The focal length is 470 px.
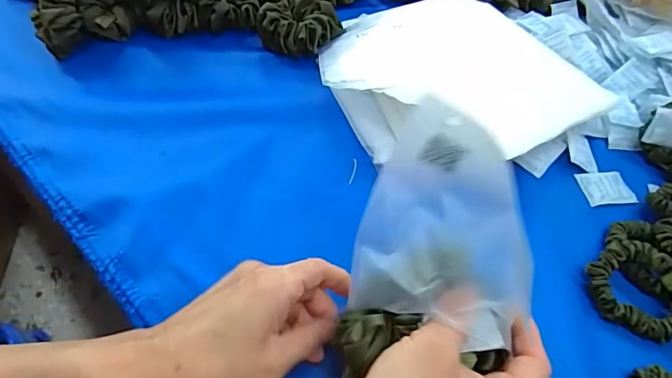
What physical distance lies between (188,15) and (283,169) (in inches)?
9.15

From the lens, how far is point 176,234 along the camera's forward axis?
362 mm

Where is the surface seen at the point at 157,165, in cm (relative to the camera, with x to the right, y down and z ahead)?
(-15.2, -2.0, 39.9)

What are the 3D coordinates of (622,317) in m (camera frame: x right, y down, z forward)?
(0.197, 0.088, 0.323)

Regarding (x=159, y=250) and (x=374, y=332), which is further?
(x=159, y=250)

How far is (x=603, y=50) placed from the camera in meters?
0.490

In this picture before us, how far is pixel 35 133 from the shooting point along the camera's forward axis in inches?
16.74

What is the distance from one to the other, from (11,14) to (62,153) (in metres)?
0.254

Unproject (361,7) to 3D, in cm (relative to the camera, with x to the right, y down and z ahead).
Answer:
(3.2, -22.2, 57.3)

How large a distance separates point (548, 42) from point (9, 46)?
1.831 feet

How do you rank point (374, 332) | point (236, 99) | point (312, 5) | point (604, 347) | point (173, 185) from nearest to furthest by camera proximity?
point (374, 332) < point (604, 347) < point (173, 185) < point (236, 99) < point (312, 5)

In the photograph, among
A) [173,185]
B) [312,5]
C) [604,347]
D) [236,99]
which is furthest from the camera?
[312,5]

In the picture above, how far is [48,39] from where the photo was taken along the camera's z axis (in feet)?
1.538

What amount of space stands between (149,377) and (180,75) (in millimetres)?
326

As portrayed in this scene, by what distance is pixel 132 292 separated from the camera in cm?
33.1

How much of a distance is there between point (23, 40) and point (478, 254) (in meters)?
0.520

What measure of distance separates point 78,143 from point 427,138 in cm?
32.0

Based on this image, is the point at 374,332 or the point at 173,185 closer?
the point at 374,332

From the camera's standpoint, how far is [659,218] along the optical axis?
368mm

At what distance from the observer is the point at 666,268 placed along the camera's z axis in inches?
12.99

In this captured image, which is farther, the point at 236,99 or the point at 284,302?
the point at 236,99

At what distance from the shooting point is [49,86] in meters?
0.462

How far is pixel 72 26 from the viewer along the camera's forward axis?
18.42 inches
